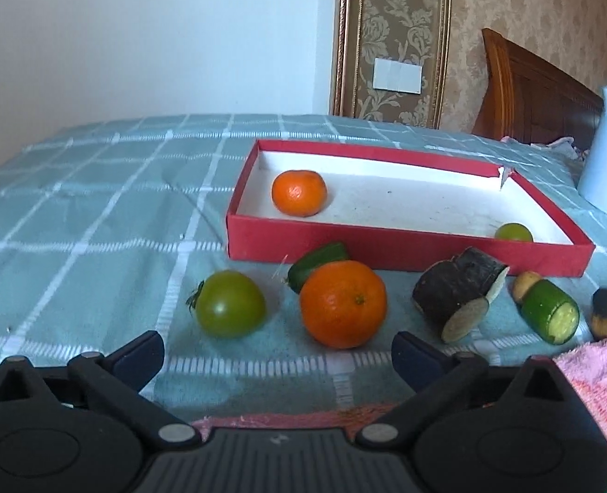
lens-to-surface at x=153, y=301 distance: 0.185 m
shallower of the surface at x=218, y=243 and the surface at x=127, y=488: the surface at x=127, y=488
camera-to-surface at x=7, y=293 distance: 0.167 m
